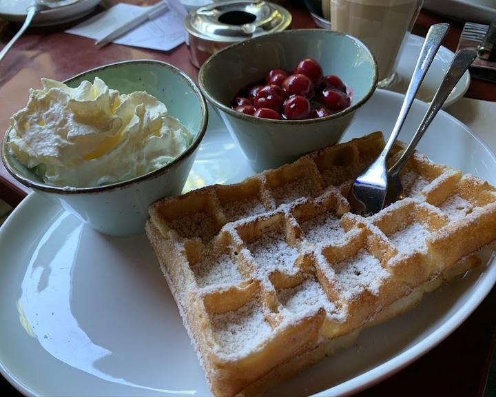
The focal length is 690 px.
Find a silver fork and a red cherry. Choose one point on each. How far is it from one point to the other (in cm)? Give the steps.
Silver fork: at (377, 171), depth ≈ 40.2 cm
Red cherry: at (270, 97), depth ≈ 42.2 cm
Offset in the image plane ≈ 7.7 cm
Depth offset = 42.2 − 40.2 = 2.0 cm
Straight-line distance = √(offset in the image plane² + depth offset²) = √(7.7² + 2.0²) = 8.0 cm
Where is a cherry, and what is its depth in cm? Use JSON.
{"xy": [298, 85], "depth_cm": 42.6}
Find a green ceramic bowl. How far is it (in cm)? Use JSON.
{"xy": [286, 56], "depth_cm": 47.4}
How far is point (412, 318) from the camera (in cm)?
36.6
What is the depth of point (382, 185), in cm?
39.5
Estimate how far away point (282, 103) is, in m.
0.423
